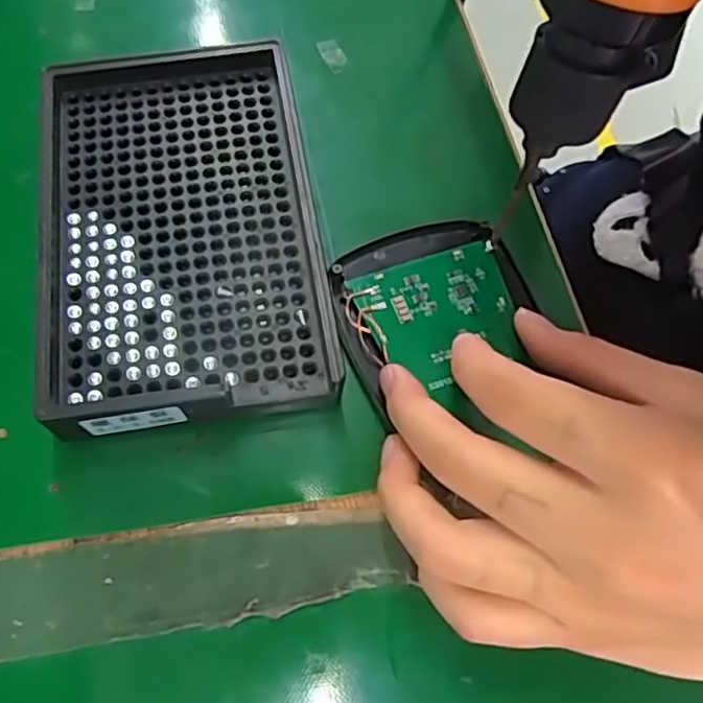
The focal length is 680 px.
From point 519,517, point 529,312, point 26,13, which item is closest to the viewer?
point 519,517

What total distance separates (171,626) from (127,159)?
0.15m

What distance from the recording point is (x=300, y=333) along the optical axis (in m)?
0.21

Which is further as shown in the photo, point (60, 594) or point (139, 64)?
point (139, 64)

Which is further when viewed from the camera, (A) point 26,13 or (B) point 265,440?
(A) point 26,13

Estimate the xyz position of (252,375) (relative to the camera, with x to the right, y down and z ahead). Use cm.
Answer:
(-3.1, 0.7, 20.4)

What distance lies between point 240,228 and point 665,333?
0.18m

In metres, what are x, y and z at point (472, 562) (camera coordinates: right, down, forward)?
(0.028, 0.051, 0.173)

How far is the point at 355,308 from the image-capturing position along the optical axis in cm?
22.6

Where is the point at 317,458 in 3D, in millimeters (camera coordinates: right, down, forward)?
(-12, 33, 211)

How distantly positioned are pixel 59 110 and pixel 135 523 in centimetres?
15.2

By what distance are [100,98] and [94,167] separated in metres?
0.03

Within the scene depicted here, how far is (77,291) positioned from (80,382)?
3.2cm

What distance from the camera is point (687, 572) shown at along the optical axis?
0.16 m

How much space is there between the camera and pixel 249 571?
0.642 ft

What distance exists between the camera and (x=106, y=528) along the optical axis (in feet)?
0.65

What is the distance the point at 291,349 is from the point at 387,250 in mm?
55

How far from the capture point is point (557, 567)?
0.17 meters

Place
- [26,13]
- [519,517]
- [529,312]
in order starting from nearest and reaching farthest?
[519,517] → [529,312] → [26,13]

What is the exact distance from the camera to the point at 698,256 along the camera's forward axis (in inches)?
10.88

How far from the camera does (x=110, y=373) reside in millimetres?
201

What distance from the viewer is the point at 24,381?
0.21 m
